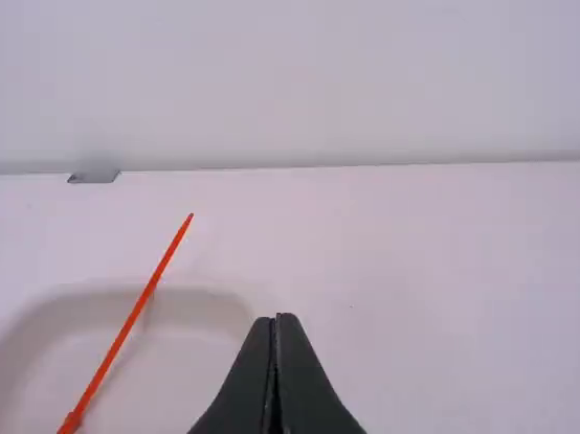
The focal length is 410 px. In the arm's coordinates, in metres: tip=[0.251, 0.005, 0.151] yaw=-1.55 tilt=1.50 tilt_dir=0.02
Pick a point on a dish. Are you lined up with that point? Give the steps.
Dish: pixel (3, 350)
Spot straight below the gripper: below the picture
Offset right in the picture: about -0.193 m
Offset up in the picture: about 0.123 m
Picture right, in the arm's axes = (cos(yaw), sin(yaw)) = (cos(-1.55), sin(-1.55)) = (0.021, -1.000)
Picture up, in the arm's axes = (-sin(yaw), cos(yaw)) = (1.000, 0.021)
Move = offset right * picture right + offset up * picture up = -0.193 * (0.021, -1.000) + 0.123 * (1.000, 0.021) = (0.119, 0.196) m
Goal = tip + move = (0.251, 0.005) + (0.119, 0.196) = (0.370, 0.201) m
Length of the move = sqrt(0.119^2 + 0.196^2) = 0.229 m
Lined up (within 0.02 m)? 0.229 >= 0.02, so no
